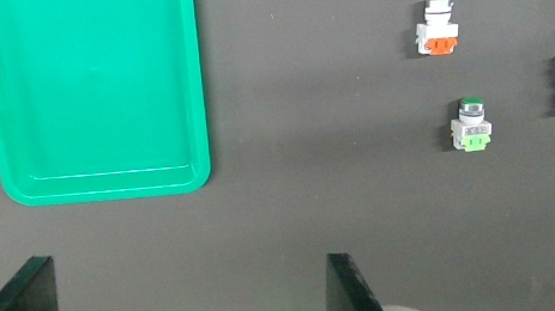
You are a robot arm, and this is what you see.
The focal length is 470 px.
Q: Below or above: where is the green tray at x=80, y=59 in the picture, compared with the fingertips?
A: The green tray at x=80, y=59 appears above the fingertips in the picture.
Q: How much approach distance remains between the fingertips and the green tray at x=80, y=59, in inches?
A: Close to 16.0 inches.
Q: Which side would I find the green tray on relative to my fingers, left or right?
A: I'm going with left.
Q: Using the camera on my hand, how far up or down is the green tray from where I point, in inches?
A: The green tray is 3.5 inches up.
